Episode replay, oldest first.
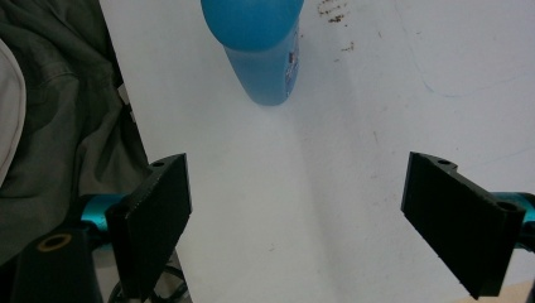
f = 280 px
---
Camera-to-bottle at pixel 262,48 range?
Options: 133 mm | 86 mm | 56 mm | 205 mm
133 mm
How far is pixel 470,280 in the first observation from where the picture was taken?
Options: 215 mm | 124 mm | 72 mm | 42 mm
72 mm
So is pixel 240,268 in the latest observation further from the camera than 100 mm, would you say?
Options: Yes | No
Yes
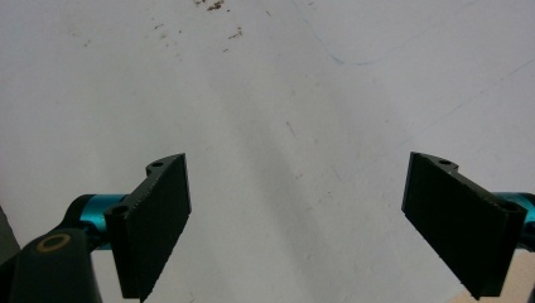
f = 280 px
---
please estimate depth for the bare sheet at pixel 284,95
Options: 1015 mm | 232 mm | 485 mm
232 mm
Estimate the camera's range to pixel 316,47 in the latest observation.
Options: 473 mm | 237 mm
237 mm
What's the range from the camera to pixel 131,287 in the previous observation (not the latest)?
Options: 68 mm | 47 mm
68 mm
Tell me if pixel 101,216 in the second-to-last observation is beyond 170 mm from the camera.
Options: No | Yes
No
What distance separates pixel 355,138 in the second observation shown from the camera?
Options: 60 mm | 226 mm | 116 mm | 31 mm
226 mm
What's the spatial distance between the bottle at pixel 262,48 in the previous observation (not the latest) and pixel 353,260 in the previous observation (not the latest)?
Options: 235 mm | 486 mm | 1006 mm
235 mm
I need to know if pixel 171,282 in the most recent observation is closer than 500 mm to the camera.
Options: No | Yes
Yes
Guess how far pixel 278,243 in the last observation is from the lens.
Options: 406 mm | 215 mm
215 mm
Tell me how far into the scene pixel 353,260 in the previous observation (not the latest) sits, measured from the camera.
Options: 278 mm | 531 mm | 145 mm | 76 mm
278 mm
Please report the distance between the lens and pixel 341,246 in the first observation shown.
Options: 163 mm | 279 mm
279 mm
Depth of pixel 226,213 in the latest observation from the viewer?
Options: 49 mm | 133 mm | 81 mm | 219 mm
219 mm
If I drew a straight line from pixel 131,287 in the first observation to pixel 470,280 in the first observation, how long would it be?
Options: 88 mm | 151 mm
88 mm
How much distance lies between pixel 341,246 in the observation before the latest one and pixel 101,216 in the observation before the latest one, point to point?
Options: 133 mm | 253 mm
253 mm
